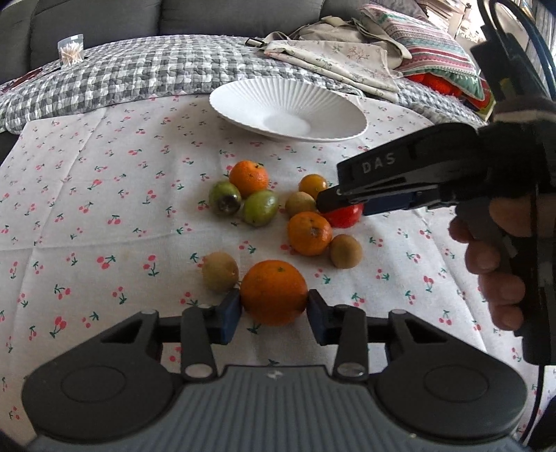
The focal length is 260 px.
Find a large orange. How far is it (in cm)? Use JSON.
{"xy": [250, 176], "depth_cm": 22.4}
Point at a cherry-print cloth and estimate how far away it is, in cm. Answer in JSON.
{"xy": [108, 226], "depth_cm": 19.7}
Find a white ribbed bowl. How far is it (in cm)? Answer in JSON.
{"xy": [280, 109], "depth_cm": 36.6}
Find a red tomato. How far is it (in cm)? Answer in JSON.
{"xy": [344, 217], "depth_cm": 21.8}
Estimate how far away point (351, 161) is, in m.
0.14
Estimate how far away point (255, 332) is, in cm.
15.9
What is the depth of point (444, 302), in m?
0.19
